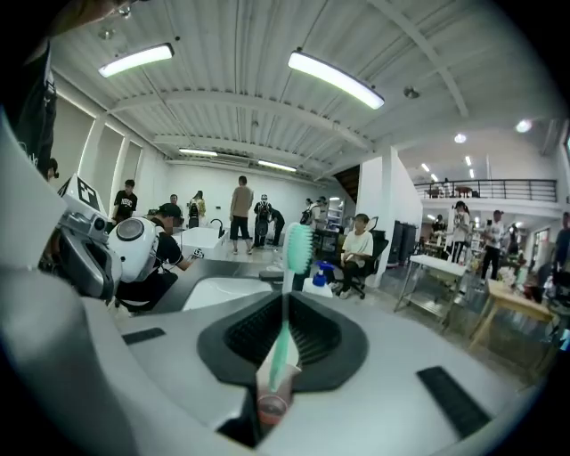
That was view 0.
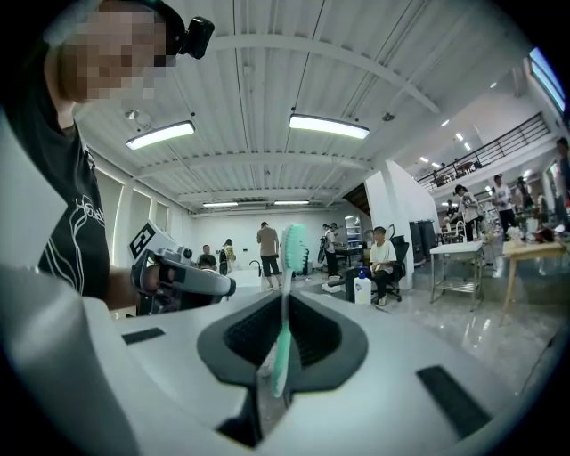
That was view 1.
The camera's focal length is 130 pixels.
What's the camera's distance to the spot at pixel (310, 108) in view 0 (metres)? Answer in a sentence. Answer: It's 1.75 metres away.
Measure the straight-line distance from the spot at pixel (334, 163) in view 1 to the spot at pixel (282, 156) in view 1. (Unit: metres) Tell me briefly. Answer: ~1.08 metres
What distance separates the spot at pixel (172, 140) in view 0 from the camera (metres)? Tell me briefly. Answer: About 2.63 metres.
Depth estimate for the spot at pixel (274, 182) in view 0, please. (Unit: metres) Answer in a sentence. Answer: It's roughly 4.53 metres from the lens.
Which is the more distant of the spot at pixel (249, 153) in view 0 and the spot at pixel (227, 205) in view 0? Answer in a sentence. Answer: The farther one is the spot at pixel (227, 205) in view 0.
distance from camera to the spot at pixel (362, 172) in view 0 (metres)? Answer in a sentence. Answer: The camera is 2.81 metres from the spot at pixel (362, 172) in view 0.
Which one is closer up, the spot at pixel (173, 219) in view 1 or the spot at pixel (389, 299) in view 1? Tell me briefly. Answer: Going with the spot at pixel (389, 299) in view 1.
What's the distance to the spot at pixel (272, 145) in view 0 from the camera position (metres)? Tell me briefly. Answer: 3.23 metres.
